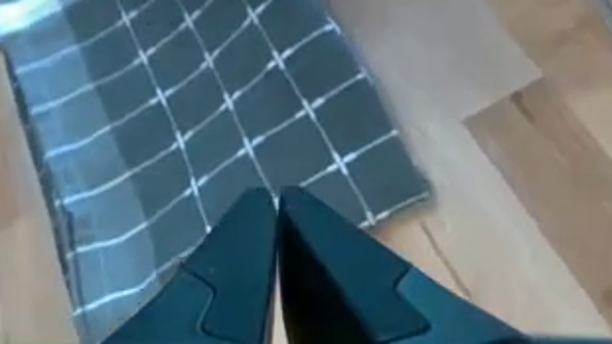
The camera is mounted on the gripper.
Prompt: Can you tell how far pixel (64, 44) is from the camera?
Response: 15.3 in.

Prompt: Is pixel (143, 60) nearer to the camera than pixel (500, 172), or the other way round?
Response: Pixel (500, 172).

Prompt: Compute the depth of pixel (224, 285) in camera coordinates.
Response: 2.7 in.

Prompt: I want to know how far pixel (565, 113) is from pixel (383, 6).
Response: 4.1 in.

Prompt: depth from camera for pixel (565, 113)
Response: 12.3 in.

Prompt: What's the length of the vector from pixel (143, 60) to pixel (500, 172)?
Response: 8.1 in.

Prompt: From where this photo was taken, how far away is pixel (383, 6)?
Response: 13.7 in.

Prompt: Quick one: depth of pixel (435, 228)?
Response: 12.2 in.

